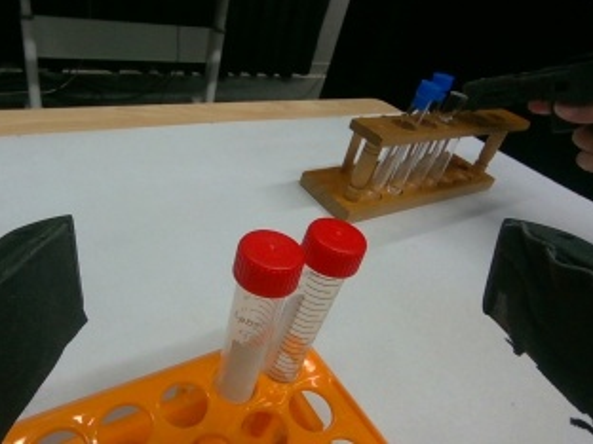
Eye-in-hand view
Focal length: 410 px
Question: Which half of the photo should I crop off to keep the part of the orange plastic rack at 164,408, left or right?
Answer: right

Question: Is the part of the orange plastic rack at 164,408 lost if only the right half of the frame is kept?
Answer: yes

